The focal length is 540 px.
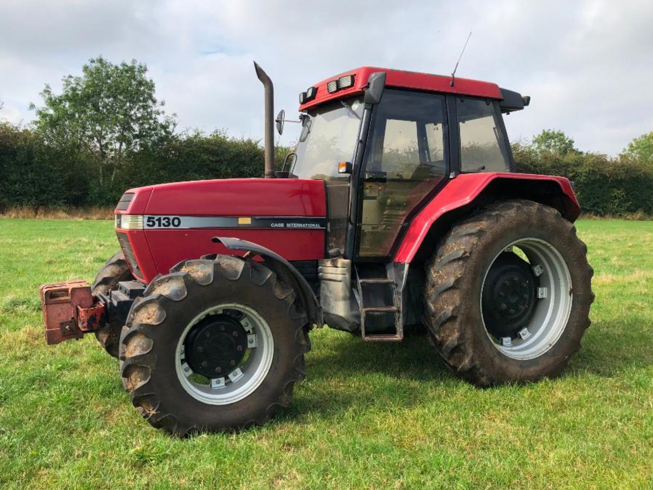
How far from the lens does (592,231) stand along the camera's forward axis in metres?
20.7

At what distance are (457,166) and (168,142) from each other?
2252 centimetres

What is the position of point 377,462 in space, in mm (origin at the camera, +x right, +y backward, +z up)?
(276, -2985, -1184)

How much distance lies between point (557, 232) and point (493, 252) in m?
0.69

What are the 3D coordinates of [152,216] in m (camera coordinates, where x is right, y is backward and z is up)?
(-1.22, -3.76, 0.20)

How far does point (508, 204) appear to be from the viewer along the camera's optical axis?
4.31 m

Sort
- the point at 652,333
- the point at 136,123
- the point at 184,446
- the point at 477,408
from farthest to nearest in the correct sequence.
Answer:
the point at 136,123
the point at 652,333
the point at 477,408
the point at 184,446

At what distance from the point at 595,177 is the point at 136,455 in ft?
107

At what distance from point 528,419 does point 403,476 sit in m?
1.13

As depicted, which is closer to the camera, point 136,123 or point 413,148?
point 413,148

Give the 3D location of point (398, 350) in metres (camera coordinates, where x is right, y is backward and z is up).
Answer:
(0.68, -5.14, -0.99)

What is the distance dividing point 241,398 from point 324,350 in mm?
1771

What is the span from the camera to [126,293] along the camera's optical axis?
13.0 feet

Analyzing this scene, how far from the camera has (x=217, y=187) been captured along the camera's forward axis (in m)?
3.93

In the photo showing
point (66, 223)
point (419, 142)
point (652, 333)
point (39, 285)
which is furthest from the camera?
point (66, 223)

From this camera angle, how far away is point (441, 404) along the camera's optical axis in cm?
380

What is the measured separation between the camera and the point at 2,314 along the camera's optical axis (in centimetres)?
623

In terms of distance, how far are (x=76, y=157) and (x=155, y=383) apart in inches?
962

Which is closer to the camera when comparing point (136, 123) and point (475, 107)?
point (475, 107)

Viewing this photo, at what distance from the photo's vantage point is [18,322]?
586 centimetres

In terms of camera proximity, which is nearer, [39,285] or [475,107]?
[475,107]

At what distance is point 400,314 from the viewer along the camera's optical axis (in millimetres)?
4099

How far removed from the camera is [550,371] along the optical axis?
172 inches
